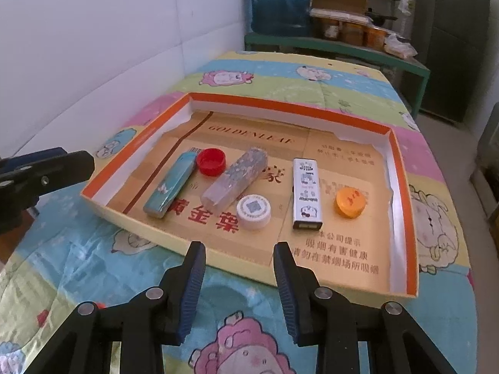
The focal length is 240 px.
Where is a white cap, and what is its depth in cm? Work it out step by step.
Position in the image: (252, 207)
Edges: (253, 194), (253, 229)
Span in pixels = 229 - 194 = 35 px
Physical span ≈ 3.1 cm
Depth = focal length × physical span / span in pixels = 240 × 3.1 / 35 = 21.3 cm
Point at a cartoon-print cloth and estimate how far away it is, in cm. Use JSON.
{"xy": [240, 367], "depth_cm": 12.3}
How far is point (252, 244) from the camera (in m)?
0.190
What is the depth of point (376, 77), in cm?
51.1
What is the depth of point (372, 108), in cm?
36.8
